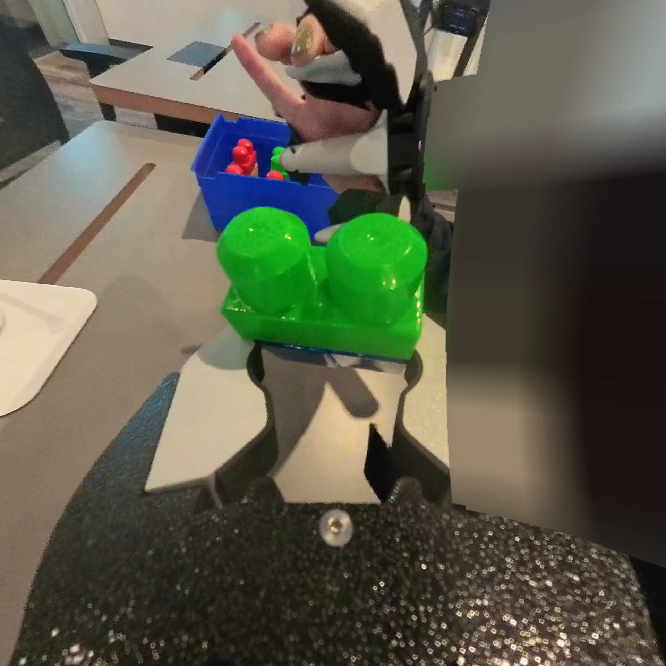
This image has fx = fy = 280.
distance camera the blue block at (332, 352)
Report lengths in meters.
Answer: 0.101
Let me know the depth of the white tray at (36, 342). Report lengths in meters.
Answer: 0.310
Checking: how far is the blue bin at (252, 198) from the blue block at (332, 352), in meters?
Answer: 0.402
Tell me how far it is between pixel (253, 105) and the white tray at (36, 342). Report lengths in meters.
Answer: 0.662
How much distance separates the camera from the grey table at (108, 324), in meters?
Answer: 0.342
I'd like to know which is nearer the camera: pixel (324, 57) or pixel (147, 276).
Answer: pixel (324, 57)
